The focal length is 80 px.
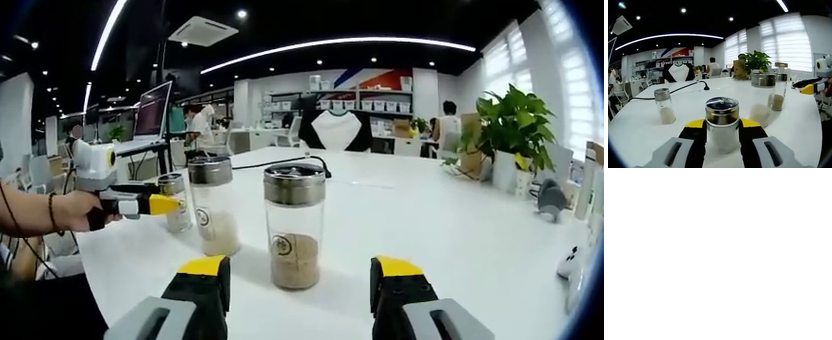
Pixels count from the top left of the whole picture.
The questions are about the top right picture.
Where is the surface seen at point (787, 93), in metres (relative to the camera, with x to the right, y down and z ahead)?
(0.385, 0.058, 0.347)

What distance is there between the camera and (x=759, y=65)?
80.9cm

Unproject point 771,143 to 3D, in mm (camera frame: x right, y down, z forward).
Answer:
(42, 50, 44)

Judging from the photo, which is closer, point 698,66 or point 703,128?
point 703,128

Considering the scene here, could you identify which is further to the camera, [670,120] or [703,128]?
[670,120]

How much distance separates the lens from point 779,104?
19.9 centimetres

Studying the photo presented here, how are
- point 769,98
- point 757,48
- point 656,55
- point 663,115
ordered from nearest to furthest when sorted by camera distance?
1. point 769,98
2. point 663,115
3. point 757,48
4. point 656,55

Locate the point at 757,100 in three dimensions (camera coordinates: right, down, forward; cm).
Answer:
(7.3, 3.1, 14.4)

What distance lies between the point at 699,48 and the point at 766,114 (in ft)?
18.239

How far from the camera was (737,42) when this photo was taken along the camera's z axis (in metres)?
3.332

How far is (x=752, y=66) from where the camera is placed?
85.2cm

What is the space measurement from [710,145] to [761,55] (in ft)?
3.084

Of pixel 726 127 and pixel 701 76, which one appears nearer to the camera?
pixel 726 127

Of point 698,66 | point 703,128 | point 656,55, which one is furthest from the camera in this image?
point 656,55

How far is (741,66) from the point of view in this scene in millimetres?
930

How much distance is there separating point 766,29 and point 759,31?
0.317 metres

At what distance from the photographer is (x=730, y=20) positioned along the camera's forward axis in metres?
2.078

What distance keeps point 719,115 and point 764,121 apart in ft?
0.407

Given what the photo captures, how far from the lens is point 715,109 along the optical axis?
8.8 centimetres

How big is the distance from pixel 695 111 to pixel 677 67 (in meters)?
0.997

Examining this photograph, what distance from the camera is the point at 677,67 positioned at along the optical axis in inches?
40.74

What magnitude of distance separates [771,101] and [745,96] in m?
0.238

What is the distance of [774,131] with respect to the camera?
5.03 inches
